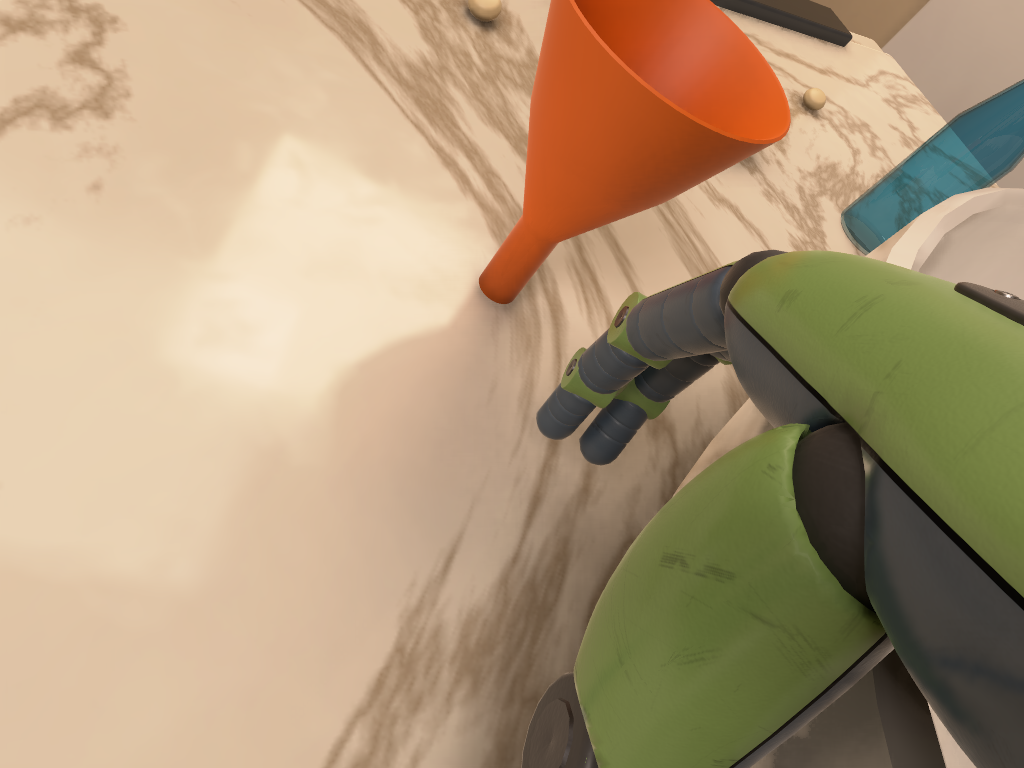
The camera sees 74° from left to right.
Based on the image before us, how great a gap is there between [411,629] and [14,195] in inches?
7.25

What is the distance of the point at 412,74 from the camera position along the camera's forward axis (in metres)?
0.348

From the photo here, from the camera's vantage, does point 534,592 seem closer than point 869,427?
No

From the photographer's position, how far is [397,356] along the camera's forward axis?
9.98 inches

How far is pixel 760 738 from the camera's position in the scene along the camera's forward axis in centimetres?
8.2

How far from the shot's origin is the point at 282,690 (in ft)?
0.592

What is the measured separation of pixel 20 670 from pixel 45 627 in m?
0.010

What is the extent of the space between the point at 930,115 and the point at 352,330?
807 millimetres

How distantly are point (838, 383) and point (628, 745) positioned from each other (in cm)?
5.3

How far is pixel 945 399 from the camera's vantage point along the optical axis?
0.067m

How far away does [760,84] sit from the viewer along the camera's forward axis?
0.229 metres

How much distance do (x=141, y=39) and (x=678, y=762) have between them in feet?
1.030

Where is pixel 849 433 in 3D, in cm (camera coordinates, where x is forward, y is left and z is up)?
(7.8, -3.8, -0.6)

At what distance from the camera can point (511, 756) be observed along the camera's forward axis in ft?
0.655

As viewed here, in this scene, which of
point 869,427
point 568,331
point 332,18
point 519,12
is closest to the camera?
point 869,427

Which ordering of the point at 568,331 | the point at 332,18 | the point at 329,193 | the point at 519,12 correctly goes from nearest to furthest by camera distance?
the point at 329,193, the point at 568,331, the point at 332,18, the point at 519,12

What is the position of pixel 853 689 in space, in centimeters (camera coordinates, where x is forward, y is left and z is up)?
(9.6, -4.8, -4.3)

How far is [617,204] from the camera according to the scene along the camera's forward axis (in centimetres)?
22.3

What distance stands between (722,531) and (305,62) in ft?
1.019

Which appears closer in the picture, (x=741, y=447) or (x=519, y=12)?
(x=741, y=447)

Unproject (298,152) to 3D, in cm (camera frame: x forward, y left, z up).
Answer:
(28.3, 8.9, 9.6)

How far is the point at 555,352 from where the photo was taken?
0.294m
